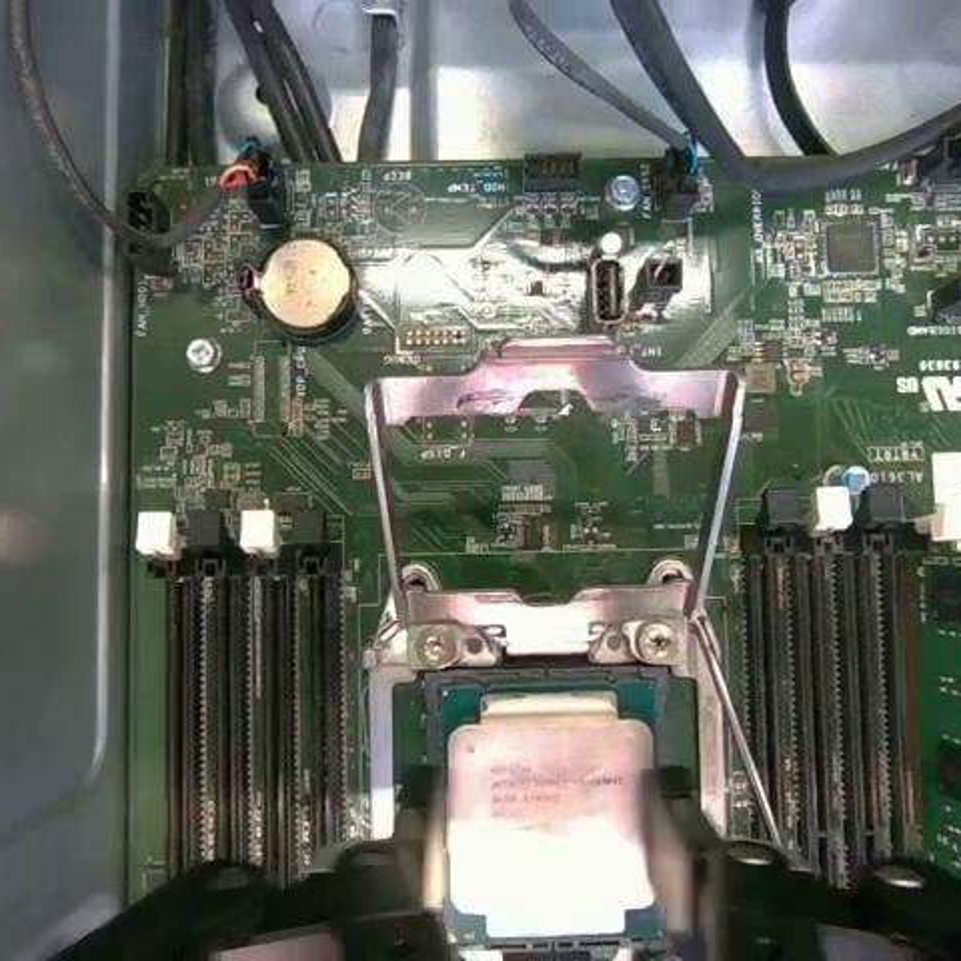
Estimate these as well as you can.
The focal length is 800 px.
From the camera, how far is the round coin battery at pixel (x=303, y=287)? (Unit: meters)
Its depth is about 0.172m.
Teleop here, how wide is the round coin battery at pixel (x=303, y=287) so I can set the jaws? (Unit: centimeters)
Probably around 2.2cm.
